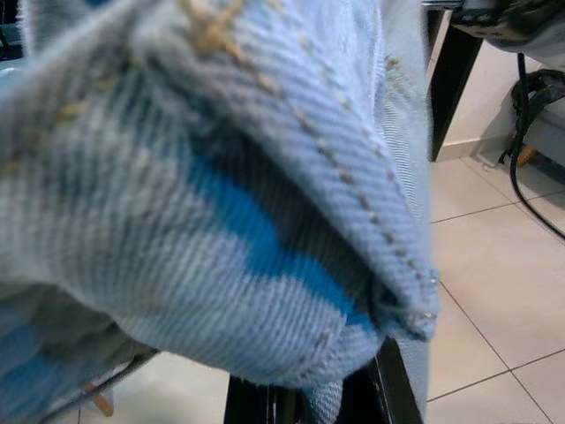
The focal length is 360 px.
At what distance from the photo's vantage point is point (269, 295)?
0.052 meters

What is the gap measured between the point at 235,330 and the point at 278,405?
0.066ft

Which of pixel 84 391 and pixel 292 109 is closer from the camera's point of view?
pixel 292 109

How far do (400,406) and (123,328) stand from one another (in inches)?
1.88

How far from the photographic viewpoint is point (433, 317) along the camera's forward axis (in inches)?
2.30

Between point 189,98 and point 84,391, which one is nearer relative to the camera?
point 189,98

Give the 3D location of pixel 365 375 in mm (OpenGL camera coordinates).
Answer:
(15, -30, -65)

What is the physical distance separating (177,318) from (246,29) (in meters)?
0.040

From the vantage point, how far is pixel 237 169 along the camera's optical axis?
49 millimetres

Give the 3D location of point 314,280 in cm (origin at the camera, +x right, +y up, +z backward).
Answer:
(0.5, -1.0, -5.4)

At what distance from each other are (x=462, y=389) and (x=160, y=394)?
2.415 feet

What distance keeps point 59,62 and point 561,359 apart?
1269mm

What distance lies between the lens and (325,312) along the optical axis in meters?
0.054

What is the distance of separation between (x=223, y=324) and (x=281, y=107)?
31mm

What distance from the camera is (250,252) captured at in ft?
0.168

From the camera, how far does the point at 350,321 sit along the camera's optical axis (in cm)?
5.6

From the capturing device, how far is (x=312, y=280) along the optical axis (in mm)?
54

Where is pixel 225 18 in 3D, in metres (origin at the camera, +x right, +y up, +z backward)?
(-0.007, 0.023, -0.043)

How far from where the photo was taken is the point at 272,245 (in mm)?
52

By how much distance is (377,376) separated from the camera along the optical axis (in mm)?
64

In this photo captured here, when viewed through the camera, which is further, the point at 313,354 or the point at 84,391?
the point at 84,391
